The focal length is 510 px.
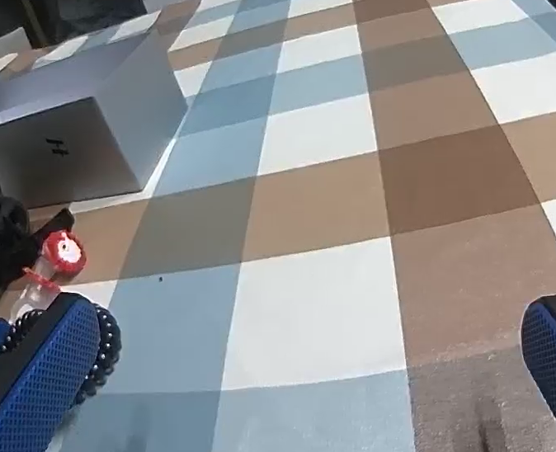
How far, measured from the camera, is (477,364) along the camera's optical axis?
0.488ft

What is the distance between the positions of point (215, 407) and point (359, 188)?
119 millimetres

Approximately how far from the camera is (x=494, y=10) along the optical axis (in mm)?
337

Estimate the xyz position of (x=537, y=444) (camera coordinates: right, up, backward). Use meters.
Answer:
(0.071, -0.065, -0.122)

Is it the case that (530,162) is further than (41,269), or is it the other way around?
(41,269)

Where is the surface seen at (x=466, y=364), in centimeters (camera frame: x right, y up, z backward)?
(5.9, -4.5, -15.0)

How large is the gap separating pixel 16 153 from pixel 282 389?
0.745 ft

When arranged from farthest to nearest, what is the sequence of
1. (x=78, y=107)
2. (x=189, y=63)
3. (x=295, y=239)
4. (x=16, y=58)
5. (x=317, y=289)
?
(x=16, y=58) > (x=189, y=63) > (x=78, y=107) > (x=295, y=239) > (x=317, y=289)

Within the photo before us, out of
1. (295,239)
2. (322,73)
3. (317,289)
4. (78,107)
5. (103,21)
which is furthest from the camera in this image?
(103,21)

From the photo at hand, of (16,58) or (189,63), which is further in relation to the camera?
(16,58)

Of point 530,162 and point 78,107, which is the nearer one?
point 530,162

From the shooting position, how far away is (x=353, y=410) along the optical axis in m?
0.152

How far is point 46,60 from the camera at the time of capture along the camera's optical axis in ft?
2.085

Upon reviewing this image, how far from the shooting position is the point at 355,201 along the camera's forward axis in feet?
0.746

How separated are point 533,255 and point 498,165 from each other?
5.7cm

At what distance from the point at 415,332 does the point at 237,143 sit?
0.570 feet

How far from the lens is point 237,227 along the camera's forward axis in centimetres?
24.0

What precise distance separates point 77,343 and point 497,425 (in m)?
0.115

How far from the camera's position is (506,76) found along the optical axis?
26.5 centimetres

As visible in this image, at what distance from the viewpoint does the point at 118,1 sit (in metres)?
1.913

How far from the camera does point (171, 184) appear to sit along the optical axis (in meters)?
0.288

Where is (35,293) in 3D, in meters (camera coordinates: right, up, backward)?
(-0.129, -0.039, -0.250)

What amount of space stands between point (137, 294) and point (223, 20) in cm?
38.4
